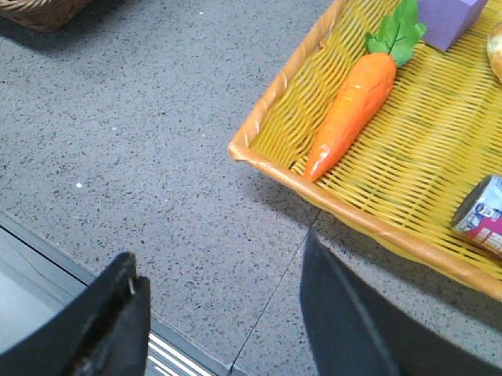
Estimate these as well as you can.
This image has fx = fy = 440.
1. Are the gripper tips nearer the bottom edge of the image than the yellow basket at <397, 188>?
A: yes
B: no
A
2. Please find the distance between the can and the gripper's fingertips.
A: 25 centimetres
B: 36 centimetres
A
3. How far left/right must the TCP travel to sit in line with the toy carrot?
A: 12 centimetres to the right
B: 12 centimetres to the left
A
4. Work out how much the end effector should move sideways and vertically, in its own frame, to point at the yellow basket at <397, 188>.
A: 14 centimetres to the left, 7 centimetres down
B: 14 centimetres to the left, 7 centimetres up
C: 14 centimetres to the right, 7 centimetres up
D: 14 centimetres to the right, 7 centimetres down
D
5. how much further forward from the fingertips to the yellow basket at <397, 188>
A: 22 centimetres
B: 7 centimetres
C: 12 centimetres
A
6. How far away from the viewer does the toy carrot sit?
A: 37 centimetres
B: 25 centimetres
A
